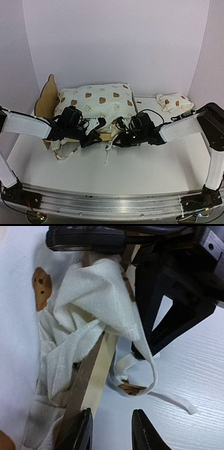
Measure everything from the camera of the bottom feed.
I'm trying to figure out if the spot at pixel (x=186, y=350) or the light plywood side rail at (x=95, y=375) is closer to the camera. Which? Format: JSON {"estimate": "light plywood side rail at (x=95, y=375)"}
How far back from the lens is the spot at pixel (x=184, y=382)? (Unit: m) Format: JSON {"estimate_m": 0.184}
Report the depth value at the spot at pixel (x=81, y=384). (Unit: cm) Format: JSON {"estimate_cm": 9.8}
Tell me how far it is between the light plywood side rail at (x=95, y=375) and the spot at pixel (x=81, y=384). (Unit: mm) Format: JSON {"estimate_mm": 14}
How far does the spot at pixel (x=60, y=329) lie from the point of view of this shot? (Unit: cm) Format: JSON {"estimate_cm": 11.2}
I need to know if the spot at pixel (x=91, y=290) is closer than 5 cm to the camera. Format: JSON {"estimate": false}
